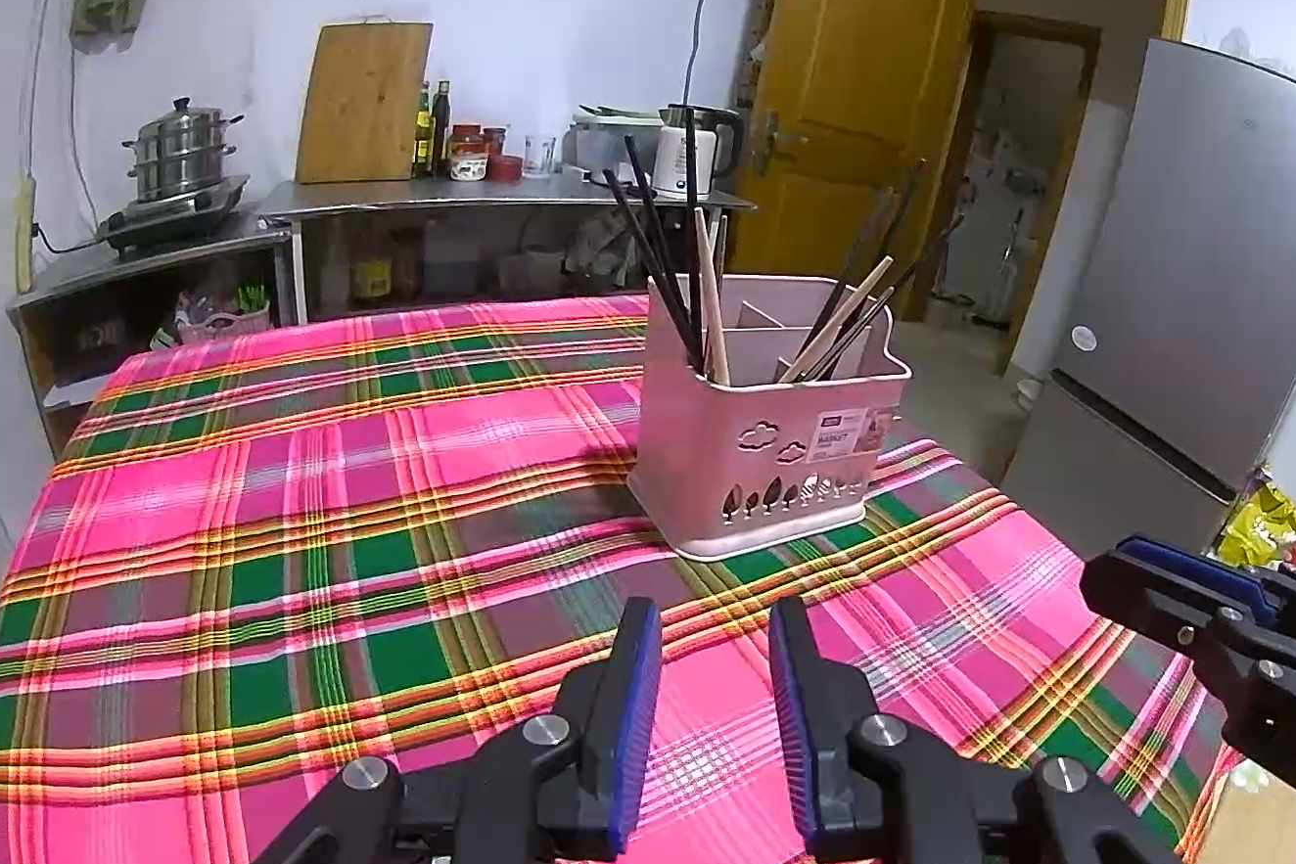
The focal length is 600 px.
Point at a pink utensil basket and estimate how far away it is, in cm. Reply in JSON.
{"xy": [752, 466], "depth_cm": 33.1}
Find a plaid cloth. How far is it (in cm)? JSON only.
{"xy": [300, 550], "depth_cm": 28.2}
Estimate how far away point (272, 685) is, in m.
0.209
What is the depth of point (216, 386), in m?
0.400
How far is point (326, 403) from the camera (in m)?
0.406
